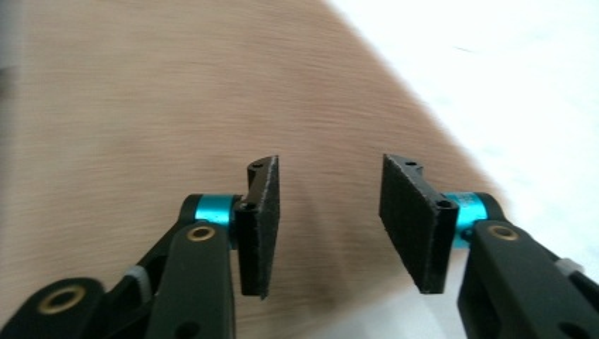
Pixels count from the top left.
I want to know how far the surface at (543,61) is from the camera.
~18.0 cm

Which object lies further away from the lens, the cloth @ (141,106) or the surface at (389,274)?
the cloth @ (141,106)

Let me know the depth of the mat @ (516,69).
~17.9 cm

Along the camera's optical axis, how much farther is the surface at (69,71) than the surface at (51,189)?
~4.8 cm

